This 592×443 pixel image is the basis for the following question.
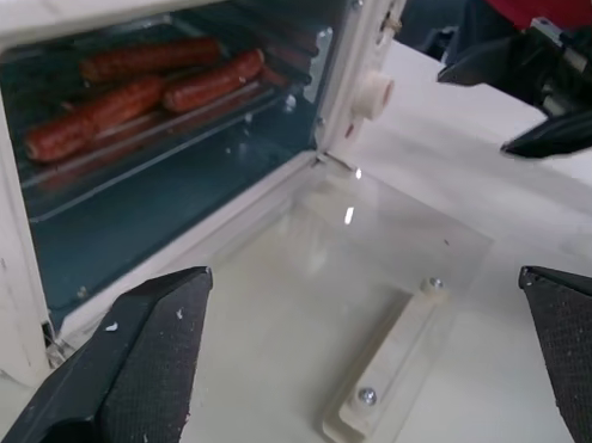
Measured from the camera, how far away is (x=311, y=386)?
26.6cm

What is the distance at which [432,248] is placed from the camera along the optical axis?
1.231 ft

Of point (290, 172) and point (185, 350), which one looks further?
point (290, 172)

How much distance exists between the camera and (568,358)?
8.2 cm

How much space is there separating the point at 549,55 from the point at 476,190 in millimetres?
168

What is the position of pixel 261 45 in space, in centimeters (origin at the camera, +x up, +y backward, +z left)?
(13.1, -35.6, 2.5)

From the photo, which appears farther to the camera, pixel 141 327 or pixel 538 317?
pixel 538 317

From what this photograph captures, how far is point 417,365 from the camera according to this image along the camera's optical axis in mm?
293

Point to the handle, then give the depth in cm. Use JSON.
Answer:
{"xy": [386, 367], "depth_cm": 25.6}

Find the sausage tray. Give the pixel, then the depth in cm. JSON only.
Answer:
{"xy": [168, 131], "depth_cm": 28.8}

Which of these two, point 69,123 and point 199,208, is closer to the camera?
point 69,123

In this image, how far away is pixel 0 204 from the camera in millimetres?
153

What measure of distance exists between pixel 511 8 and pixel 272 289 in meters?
0.795

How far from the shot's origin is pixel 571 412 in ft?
0.262

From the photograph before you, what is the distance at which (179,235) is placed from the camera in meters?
0.279

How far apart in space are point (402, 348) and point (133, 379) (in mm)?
225

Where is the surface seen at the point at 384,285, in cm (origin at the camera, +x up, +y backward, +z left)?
(-4.6, -33.4, -6.3)

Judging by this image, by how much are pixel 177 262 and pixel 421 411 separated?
168 millimetres

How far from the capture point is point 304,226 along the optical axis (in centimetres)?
35.8
